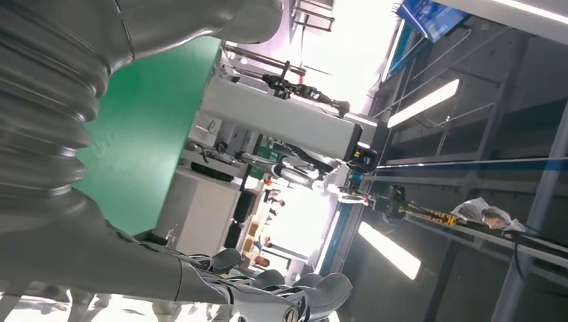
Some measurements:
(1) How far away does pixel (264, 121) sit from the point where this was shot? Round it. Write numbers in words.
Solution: six feet
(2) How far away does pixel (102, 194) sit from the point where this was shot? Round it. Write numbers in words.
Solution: two feet
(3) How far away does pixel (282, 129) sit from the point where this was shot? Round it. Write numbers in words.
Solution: six feet
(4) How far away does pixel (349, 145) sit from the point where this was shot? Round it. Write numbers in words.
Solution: six feet
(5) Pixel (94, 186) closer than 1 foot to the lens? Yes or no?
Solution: no
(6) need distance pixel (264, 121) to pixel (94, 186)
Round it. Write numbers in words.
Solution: four feet
